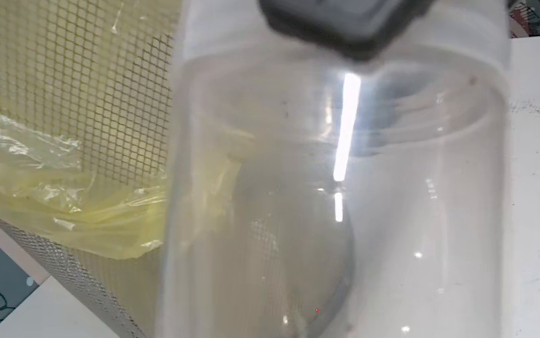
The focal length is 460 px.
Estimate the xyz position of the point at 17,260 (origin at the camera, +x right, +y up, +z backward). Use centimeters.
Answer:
(-30.8, -10.9, -60.2)

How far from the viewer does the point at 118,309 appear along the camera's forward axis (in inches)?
12.06

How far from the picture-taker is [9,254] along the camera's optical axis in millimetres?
598

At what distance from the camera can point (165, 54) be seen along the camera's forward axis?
0.216 meters

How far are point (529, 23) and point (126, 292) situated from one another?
0.613 metres

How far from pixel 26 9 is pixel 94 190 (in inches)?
3.10

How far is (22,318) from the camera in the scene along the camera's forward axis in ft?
1.762

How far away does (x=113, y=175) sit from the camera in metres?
0.234

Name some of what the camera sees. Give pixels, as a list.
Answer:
- clear lid (215, 10)

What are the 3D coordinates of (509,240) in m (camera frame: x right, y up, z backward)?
(0.189, -0.052, -0.337)

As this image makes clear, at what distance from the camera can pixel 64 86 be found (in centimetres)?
21.1

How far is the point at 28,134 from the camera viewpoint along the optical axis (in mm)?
217

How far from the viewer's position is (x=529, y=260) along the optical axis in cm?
32.0
